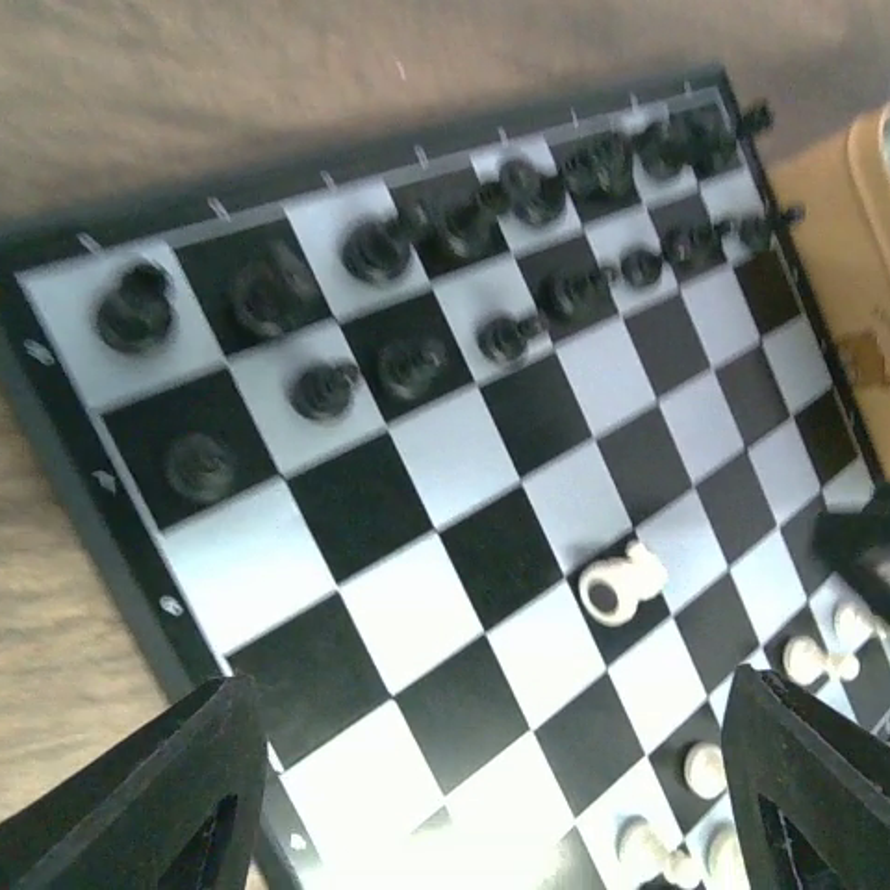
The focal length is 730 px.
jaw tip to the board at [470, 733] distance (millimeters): 113
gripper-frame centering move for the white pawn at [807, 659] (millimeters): 113 to the right and 106 down
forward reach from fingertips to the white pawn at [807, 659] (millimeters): 133
